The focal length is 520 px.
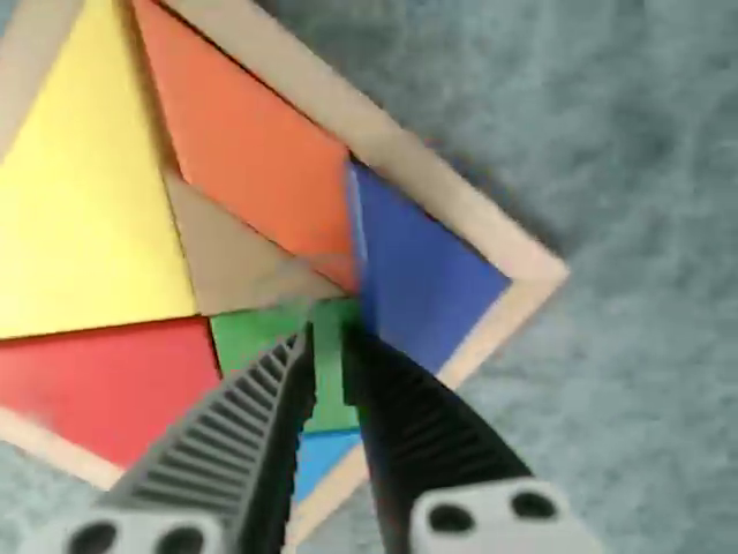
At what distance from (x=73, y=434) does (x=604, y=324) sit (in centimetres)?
13.2

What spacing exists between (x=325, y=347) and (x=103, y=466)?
0.226ft

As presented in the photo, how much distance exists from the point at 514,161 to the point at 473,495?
6.6 centimetres

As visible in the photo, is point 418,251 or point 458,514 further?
point 418,251

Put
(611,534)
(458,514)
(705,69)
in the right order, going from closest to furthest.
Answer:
(458,514), (705,69), (611,534)

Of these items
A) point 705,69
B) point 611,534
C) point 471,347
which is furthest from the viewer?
point 611,534

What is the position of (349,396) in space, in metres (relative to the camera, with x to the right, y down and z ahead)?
(-0.002, 0.028, 0.117)

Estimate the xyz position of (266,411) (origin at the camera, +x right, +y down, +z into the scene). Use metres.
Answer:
(-0.016, 0.025, 0.095)

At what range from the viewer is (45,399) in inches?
4.97

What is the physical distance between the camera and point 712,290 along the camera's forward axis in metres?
0.118

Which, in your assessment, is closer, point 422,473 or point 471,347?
point 422,473

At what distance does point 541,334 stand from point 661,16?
0.069 metres

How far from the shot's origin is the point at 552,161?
0.108 meters

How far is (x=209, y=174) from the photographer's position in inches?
4.12

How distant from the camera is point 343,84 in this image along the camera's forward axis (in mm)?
100

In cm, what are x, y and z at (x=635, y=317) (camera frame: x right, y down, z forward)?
(6.5, 1.1, 12.2)

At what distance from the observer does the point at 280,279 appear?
0.114 meters

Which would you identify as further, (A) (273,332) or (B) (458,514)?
(A) (273,332)

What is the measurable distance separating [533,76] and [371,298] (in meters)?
0.055

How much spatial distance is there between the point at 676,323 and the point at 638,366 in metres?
0.014

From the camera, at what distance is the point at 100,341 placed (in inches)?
4.68

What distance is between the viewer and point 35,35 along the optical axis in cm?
9.3

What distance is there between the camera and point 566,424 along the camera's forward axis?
0.448 feet
